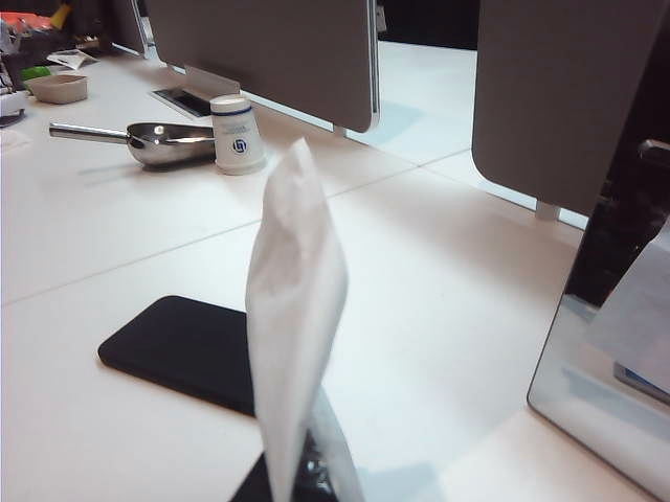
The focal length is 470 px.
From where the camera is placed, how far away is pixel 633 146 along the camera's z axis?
0.749 ft

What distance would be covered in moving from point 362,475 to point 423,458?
0.116ft

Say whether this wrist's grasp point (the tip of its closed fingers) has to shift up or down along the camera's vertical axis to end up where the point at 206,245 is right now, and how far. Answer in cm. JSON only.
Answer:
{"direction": "up", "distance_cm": 4.2}

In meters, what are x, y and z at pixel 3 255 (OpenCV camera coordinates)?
(-0.361, 0.007, 0.511)

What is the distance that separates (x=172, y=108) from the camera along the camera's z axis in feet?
3.504

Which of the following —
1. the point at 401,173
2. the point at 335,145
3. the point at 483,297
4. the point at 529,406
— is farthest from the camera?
the point at 335,145

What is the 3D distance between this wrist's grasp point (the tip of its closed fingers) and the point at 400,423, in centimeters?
20.9

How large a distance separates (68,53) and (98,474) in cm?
203.3

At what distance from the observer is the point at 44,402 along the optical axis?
0.324 m

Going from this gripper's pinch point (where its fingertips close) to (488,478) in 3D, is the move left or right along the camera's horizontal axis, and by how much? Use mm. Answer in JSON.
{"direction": "right", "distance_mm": 87}

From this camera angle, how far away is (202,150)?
0.721m

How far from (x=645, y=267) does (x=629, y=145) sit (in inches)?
2.33

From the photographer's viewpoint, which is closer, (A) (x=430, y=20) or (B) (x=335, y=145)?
(B) (x=335, y=145)

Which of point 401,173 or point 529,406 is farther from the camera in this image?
point 401,173

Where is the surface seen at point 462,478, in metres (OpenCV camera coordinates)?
(0.064, 0.122, 0.254)

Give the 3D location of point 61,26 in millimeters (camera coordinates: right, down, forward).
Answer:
(-1128, -899, 1920)

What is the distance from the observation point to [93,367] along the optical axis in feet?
1.150

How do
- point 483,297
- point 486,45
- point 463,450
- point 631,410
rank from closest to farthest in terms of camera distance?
point 631,410, point 463,450, point 483,297, point 486,45

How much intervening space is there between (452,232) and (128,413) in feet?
1.085

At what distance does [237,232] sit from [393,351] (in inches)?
9.86

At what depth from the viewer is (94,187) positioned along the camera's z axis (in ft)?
2.191

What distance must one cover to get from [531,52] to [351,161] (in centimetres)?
30.2

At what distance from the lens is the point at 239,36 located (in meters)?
0.958

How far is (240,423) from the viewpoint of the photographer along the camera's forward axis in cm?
29.7

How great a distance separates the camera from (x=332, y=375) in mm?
325

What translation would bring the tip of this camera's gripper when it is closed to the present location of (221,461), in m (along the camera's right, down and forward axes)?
(-0.059, 0.084, 0.178)
